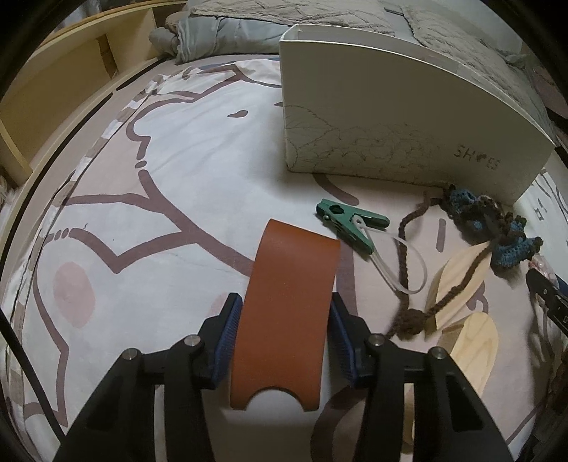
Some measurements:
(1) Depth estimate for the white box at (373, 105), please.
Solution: 11.5 cm
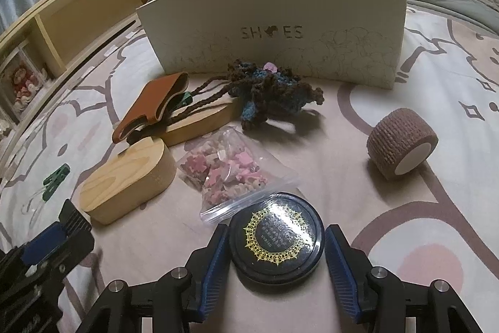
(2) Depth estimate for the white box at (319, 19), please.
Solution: 15.4 cm
